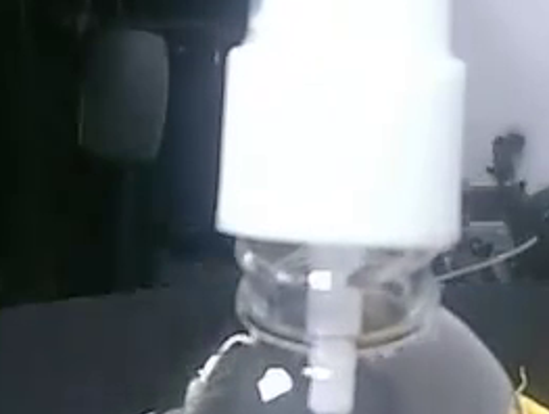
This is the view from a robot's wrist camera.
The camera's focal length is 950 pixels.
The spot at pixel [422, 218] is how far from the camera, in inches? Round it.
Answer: About 4 in.
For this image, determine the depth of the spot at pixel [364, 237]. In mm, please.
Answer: About 89 mm.
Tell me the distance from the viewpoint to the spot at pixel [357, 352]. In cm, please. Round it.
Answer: About 9 cm.
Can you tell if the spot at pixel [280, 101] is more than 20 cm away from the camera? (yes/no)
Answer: No.
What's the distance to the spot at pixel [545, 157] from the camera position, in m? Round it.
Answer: About 1.50 m.
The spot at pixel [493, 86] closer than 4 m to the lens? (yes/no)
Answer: Yes.
